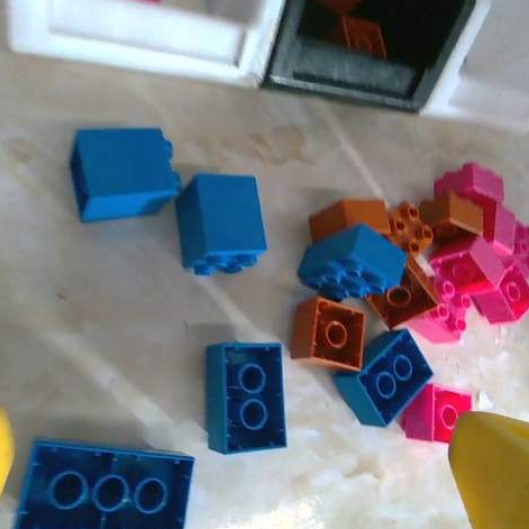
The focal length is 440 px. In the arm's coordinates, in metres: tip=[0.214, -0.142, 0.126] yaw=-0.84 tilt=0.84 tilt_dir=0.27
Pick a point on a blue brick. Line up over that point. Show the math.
Blue brick: pixel (83, 491)
Where the gripper would land: (113, 411)
Error right in the image ≈ -0.014 m
Error up in the image ≈ -0.028 m
Image right, in the arm's axes = (cos(yaw), sin(yaw)) = (cos(-0.84), sin(-0.84)) = (0.667, -0.745)
Image up, in the arm's axes = (-sin(yaw), cos(yaw)) = (0.745, 0.667)
Move = error right · image right + error up · image up = -0.014 · (0.667, -0.745) + (-0.028) · (0.745, 0.667) = (-0.030, -0.008) m
Goal = tip + move = (0.214, -0.142) + (-0.030, -0.008) = (0.184, -0.150) m
Distance to move = √((-0.030)² + (-0.008)²) = 0.031 m
Already lined up (within 0.02 m)? 0.031 ≥ 0.02, so no
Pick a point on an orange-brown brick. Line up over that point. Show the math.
Orange-brown brick: pixel (328, 331)
Where the gripper would land: (113, 411)
Error right in the image ≈ 0.106 m
Error up in the image ≈ 0.041 m
Image right, in the arm's axes = (cos(yaw), sin(yaw)) = (cos(-0.84), sin(-0.84)) = (0.667, -0.745)
Image up, in the arm's axes = (-sin(yaw), cos(yaw)) = (0.745, 0.667)
Move = error right · image right + error up · image up = 0.106 · (0.667, -0.745) + 0.041 · (0.745, 0.667) = (0.101, -0.052) m
Goal = tip + move = (0.214, -0.142) + (0.101, -0.052) = (0.315, -0.194) m
Distance to move = √(0.101² + (-0.052)²) = 0.114 m
Already lined up (within 0.02 m)? 0.114 ≥ 0.02, so no
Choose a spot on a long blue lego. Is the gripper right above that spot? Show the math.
Long blue lego: pixel (377, 393)
Where the gripper would land: (113, 411)
Error right in the image ≈ 0.132 m
Error up in the image ≈ 0.009 m
Image right, in the arm's axes = (cos(yaw), sin(yaw)) = (cos(-0.84), sin(-0.84)) = (0.667, -0.745)
Image up, in the arm's axes = (-sin(yaw), cos(yaw)) = (0.745, 0.667)
Move = error right · image right + error up · image up = 0.132 · (0.667, -0.745) + 0.009 · (0.745, 0.667) = (0.095, -0.092) m
Goal = tip + move = (0.214, -0.142) + (0.095, -0.092) = (0.309, -0.234) m
Distance to move = √(0.095² + (-0.092)²) = 0.132 m
Lined up (within 0.02 m)? 0.132 ≥ 0.02, so no
